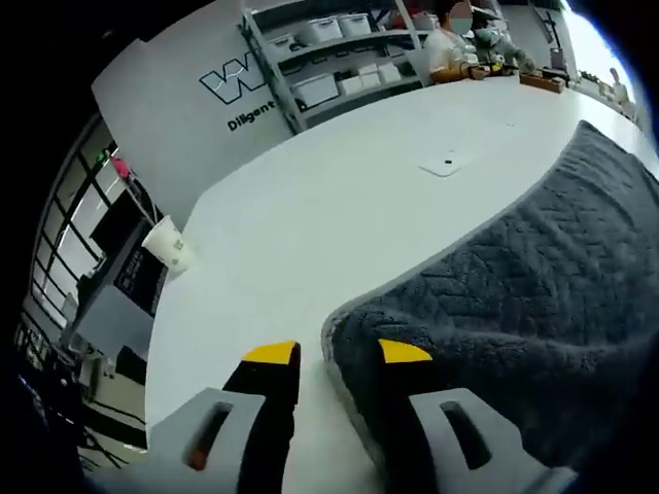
### In three-dimensional space, how far apart are the paper cup near [165, 242] and the dark grey towel near [515, 278]?
0.423 metres

### Let me know the depth of the paper cup near [165, 242].
0.271 metres

### Can you measure the white table near [309, 216] to the surface at [498, 192]?
0.226 metres

### Which is nearer to us in this shot, the surface at [306, 244] or the dark grey towel near [515, 278]?
The dark grey towel near [515, 278]

### does the surface at [373, 310] sit further than 0.067 metres away from the lens
Write 1 for yes and 0 for no.
1

### how far is the surface at [242, 173] from the surface at [373, 310] in real life
0.627 metres

### Give me the depth of the white table near [309, 216].
0.270 metres

